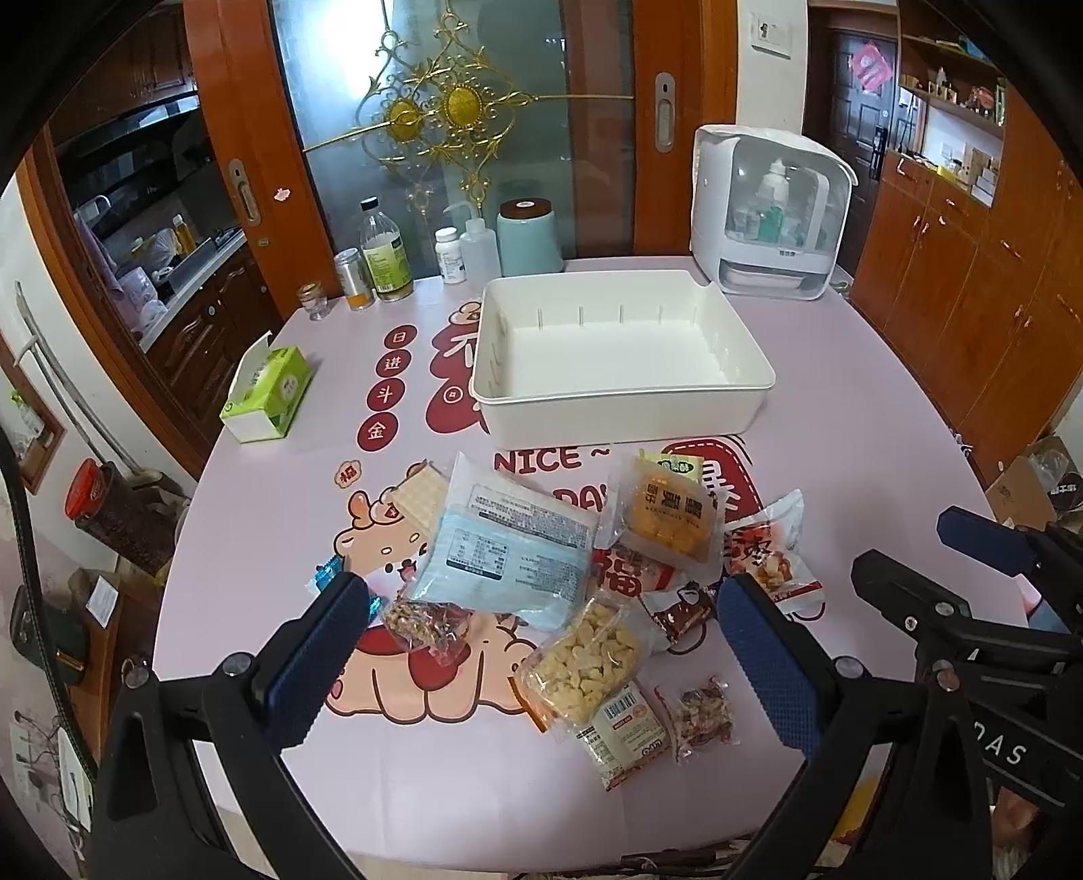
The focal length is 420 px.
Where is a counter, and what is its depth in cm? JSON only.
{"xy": [847, 420], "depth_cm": 44.6}
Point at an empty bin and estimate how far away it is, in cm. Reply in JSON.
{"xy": [620, 399], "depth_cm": 38.8}
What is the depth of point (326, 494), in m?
0.437
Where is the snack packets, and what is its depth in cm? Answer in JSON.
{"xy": [576, 562], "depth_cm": 33.1}
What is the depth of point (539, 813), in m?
0.235
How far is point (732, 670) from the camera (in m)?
0.292
